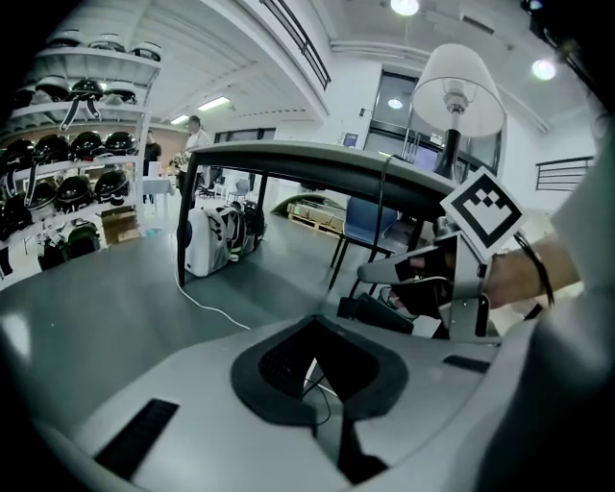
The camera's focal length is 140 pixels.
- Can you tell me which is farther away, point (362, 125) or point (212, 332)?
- Point (362, 125).
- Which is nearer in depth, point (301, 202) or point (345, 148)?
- Point (345, 148).
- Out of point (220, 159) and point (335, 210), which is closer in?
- Point (220, 159).
